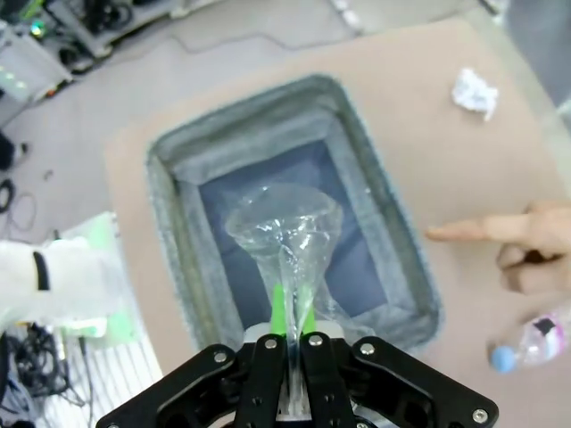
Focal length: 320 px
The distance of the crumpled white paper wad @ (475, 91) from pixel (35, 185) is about 79.6 in.
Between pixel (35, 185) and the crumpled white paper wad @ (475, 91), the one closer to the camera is the crumpled white paper wad @ (475, 91).
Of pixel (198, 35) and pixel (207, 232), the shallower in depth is pixel (207, 232).
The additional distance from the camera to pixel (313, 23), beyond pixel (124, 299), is 36.9 in.
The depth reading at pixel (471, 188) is 14.0 in.
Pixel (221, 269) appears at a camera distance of 14.4 in.
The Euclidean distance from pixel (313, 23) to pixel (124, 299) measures 60.7 in.
